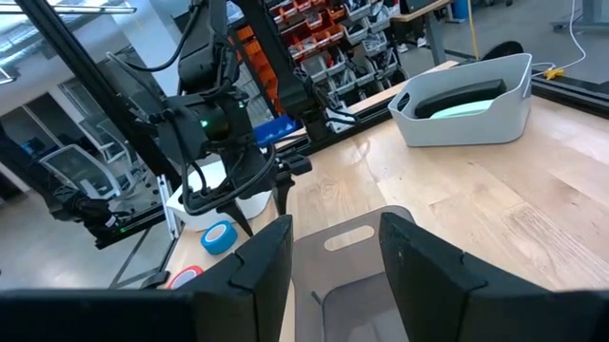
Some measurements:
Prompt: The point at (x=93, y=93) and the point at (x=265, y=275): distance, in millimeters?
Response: 707

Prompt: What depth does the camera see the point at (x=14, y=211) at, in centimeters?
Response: 458.7

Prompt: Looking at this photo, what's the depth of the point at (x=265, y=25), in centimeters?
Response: 57.2

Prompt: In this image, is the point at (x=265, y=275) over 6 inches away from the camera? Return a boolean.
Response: False

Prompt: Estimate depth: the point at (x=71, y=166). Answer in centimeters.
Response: 310.1

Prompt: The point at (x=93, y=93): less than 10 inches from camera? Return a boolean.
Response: False

